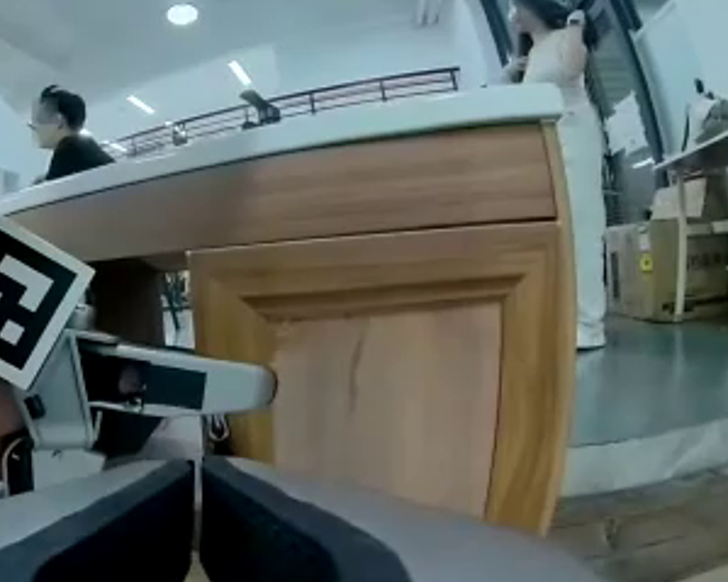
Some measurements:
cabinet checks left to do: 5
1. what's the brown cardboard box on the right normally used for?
packing and shipping things
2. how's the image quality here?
it's a bit soft and blurry, with a cool bluish tint.
3. depth from camera for the surface at [449, 476]
Report lengths in m. A rough figure will do.
0.31
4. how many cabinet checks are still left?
there are 5 cabinet checks left.
5. The door panel at [400, 366] is how far from the camera, in m? A rough figure will do.
0.30
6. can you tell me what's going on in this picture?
a gripper is in front of a wooden cabinet with a pale countertop, with two people in the room behind it.
7. Depth order question: does the surface at [142, 1] come after the surface at [198, 210] going away from the camera?
yes
